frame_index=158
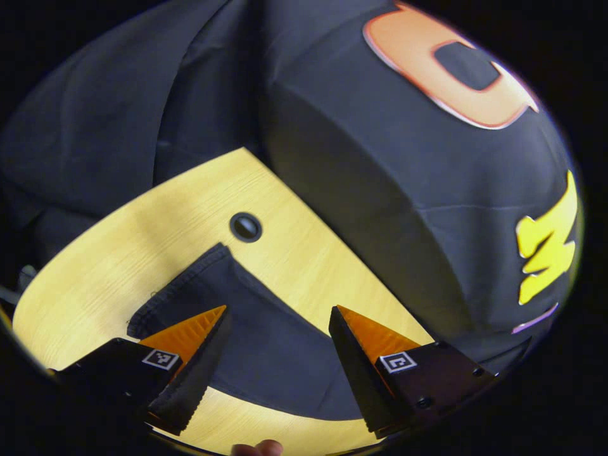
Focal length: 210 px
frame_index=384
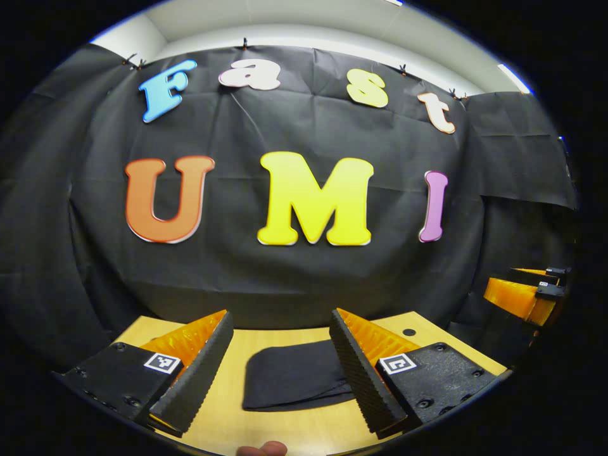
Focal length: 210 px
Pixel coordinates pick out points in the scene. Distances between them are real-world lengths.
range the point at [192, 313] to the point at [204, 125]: 61.6 cm
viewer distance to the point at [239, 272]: 48.4 cm
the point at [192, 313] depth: 46.9 cm
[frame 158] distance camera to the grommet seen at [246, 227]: 29.2 cm
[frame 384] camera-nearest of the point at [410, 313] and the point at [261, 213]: the point at [261, 213]
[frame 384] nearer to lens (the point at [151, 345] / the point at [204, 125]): the point at [151, 345]
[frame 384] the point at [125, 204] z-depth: 41.4 cm
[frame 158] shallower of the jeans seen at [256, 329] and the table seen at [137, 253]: the table
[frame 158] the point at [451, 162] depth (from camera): 22.8 cm
